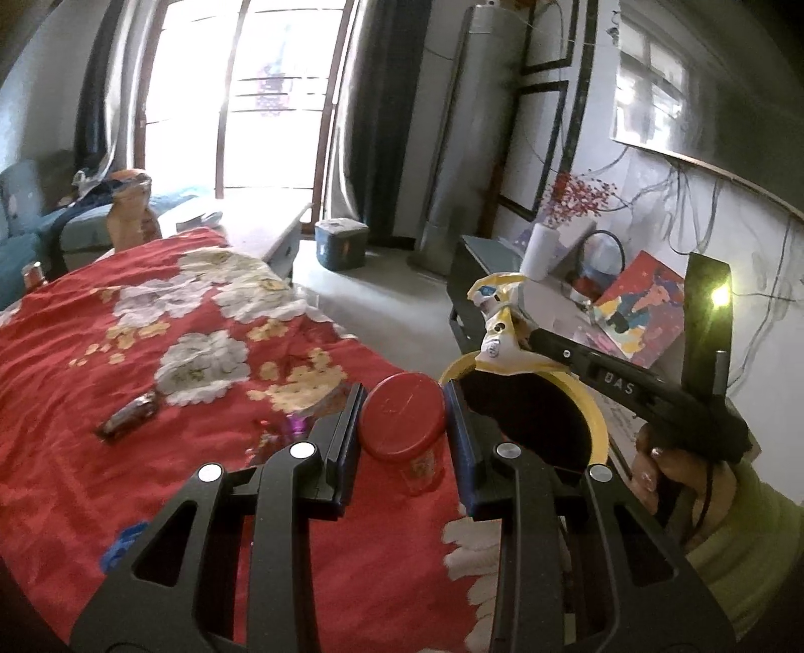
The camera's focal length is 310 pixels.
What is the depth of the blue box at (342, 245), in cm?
187.9
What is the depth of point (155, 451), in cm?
18.1
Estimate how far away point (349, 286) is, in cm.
167.2
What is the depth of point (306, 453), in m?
0.07
